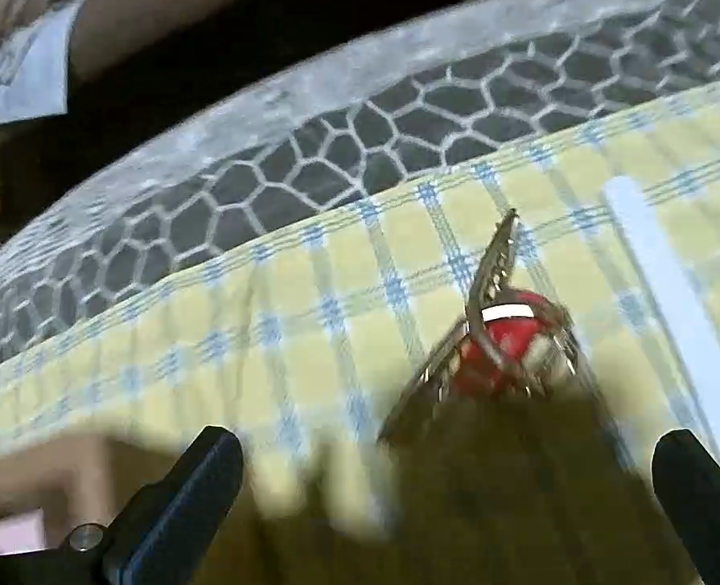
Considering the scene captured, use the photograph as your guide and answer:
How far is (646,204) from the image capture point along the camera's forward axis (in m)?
0.189

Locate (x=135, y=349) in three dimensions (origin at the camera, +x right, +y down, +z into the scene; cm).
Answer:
(-11.8, 2.9, 23.9)

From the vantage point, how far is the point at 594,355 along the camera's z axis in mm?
171

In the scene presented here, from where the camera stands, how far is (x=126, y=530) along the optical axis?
0.235 feet

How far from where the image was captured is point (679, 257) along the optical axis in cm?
17.5

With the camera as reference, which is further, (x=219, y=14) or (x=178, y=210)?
(x=219, y=14)

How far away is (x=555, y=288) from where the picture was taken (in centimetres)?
18.7

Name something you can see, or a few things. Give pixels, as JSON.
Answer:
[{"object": "cardboard box", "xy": [0, 480]}]

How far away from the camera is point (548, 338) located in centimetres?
17.0

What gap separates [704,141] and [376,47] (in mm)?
205

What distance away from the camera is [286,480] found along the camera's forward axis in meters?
0.187

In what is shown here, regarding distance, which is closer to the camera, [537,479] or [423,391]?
[537,479]

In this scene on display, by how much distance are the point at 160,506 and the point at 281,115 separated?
0.253m

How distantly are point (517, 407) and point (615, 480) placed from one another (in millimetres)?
46

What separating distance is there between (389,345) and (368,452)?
44 mm

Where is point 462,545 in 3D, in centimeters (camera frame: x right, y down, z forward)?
(3.3, 9.0, 15.7)

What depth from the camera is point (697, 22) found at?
230mm

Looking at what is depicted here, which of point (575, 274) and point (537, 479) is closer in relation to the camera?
point (537, 479)
